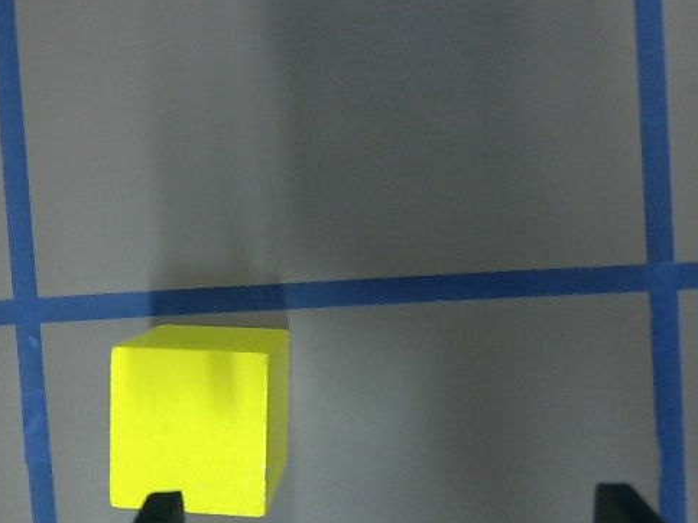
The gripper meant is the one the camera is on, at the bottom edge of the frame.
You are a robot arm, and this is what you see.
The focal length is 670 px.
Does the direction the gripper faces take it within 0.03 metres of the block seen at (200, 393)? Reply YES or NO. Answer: NO
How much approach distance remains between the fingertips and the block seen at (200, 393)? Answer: It's 4.6 centimetres.
